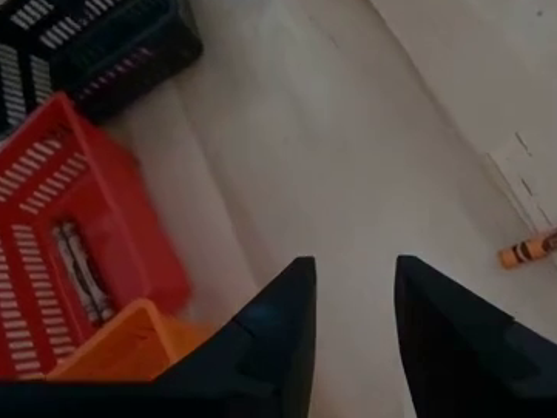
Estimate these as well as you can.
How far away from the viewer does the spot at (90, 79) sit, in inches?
About 12.6 inches.

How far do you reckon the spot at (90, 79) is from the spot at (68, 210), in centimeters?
About 9.8 centimeters.

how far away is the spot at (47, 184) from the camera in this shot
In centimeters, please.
About 35.3 centimeters.

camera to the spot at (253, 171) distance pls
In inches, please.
About 12.0 inches.

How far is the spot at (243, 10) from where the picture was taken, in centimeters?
About 33.8 centimeters.

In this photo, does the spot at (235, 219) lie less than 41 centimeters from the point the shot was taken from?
Yes.

